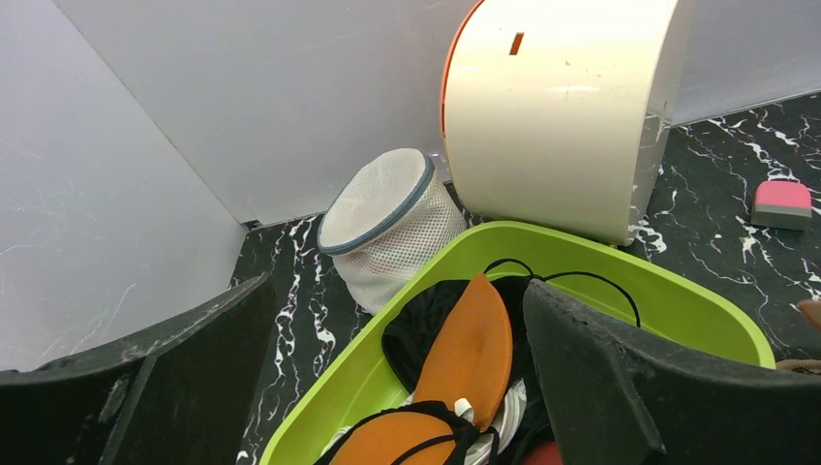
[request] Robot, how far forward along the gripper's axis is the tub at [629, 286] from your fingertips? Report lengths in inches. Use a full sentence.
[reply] Depth-wise, along the approach, the tub at [629, 286] lies in front of the fingers by 5 in.
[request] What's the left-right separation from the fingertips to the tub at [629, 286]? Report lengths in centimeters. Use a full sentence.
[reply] Taken left-right from the claw, the tub at [629, 286] is located 20 cm to the right.
